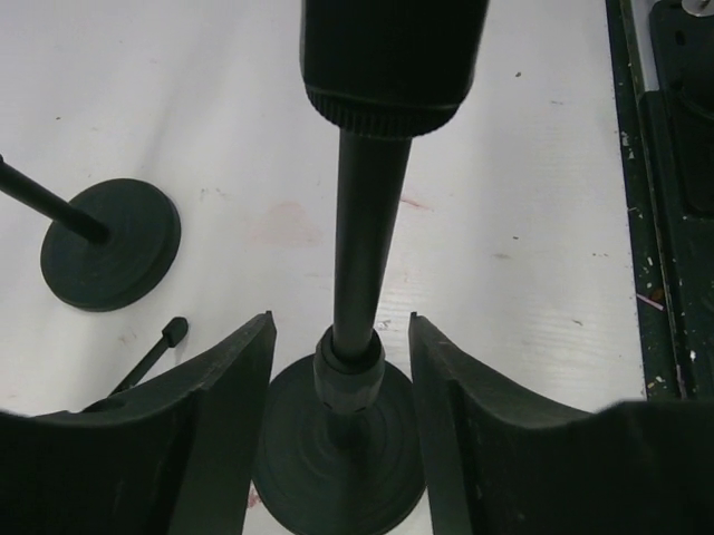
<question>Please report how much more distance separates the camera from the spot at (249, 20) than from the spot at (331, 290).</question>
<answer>About 125 mm</answer>
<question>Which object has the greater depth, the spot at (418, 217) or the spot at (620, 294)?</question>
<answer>The spot at (418, 217)</answer>
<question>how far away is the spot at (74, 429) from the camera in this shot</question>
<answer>About 43 mm</answer>
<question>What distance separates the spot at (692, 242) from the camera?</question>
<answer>About 290 mm</answer>
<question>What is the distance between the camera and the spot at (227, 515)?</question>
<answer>About 92 mm</answer>
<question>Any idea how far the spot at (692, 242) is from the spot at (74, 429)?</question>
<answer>About 355 mm</answer>
